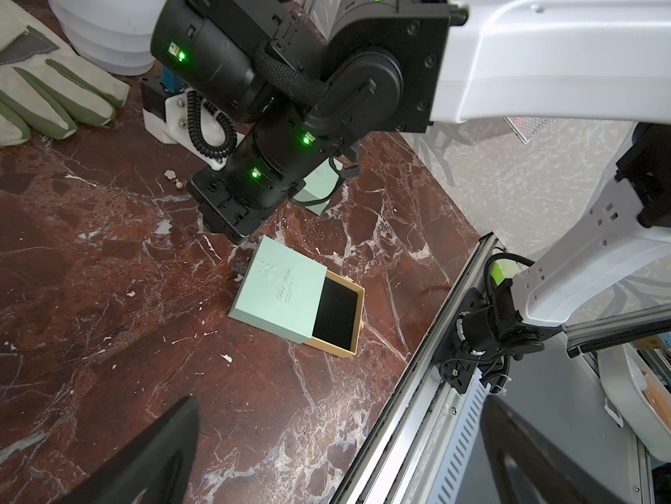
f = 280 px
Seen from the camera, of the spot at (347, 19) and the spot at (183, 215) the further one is the spot at (183, 215).
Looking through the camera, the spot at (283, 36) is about 167 millimetres away.
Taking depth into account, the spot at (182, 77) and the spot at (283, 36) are 67 millimetres apart.
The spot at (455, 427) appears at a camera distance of 411 millimetres.
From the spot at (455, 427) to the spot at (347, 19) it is 473 millimetres.
